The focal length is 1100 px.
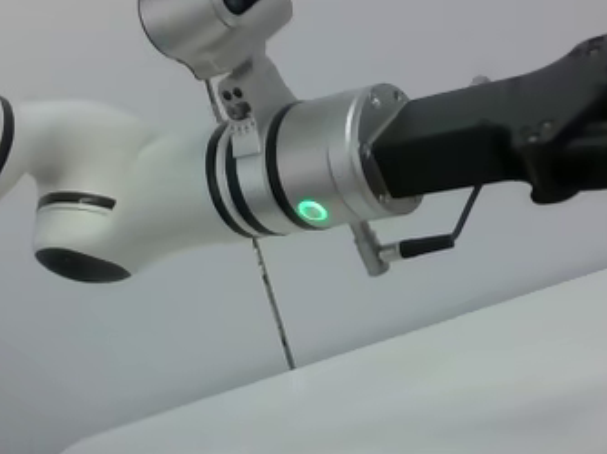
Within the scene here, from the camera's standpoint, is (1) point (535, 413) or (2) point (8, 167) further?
(1) point (535, 413)

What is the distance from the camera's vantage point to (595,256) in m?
0.887

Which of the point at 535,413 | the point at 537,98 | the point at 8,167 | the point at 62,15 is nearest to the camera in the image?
the point at 537,98

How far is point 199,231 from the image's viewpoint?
0.558 metres

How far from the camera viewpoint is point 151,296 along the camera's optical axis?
834mm

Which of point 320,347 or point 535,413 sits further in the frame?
point 320,347

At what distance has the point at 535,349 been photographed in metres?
0.737

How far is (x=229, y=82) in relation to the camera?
52.0cm

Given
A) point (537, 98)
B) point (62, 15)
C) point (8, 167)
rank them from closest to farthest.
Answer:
point (537, 98)
point (8, 167)
point (62, 15)

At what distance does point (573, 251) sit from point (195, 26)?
489mm

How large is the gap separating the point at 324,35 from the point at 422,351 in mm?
247

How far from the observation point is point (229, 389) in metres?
0.841

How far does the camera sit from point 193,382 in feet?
2.779

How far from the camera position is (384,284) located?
0.861 meters

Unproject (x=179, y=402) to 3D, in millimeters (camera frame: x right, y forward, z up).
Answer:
(-97, 847, -136)

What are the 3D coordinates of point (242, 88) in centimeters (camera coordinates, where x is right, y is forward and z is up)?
(-2.9, 52.0, 6.5)

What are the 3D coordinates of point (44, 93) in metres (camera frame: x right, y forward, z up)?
(-0.187, 0.802, 0.096)

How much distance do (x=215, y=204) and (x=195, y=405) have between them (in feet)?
1.064

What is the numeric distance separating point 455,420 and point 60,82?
1.236 feet

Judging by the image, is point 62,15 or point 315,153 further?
point 62,15

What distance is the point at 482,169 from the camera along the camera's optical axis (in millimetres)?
473

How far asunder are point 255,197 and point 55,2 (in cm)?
34.2

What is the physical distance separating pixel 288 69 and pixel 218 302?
0.603ft
